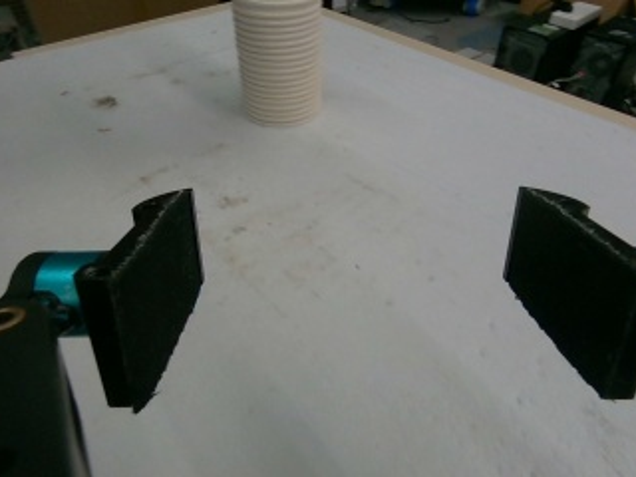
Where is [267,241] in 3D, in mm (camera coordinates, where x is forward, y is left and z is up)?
(279, 32, -2)

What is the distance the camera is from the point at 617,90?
1.52 m

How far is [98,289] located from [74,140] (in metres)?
0.36

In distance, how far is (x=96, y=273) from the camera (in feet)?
0.24

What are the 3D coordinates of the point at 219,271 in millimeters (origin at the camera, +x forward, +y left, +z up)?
(260, 59, -20)

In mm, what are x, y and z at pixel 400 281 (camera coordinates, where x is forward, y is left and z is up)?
(255, -49, -25)

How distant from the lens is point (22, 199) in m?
0.31

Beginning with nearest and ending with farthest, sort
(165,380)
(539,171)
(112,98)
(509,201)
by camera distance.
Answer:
1. (165,380)
2. (509,201)
3. (539,171)
4. (112,98)

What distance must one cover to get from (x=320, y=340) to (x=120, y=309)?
163 mm

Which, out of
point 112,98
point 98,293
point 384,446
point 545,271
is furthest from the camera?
point 112,98

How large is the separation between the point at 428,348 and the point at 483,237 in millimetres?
98

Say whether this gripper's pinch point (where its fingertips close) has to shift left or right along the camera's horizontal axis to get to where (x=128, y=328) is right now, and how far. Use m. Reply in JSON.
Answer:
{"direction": "left", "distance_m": 0.042}

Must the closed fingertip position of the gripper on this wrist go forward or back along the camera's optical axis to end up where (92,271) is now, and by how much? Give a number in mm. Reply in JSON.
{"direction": "back", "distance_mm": 40}

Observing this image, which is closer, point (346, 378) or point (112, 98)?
point (346, 378)

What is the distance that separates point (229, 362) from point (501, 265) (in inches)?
6.71

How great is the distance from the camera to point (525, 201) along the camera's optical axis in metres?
0.10

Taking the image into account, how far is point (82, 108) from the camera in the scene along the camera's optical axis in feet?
1.34

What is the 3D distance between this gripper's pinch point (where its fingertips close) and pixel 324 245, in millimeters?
165

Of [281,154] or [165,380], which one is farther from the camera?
[281,154]

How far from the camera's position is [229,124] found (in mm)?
388

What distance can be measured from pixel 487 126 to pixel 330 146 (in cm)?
14.6

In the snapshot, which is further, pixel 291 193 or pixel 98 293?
pixel 291 193

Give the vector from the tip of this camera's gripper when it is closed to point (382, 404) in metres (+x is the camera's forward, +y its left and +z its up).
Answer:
(0.089, -0.021, -0.071)

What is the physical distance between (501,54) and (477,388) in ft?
5.26

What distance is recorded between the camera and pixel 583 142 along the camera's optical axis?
36.7 cm

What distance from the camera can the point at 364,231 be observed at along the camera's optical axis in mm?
286

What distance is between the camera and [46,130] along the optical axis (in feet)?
1.24
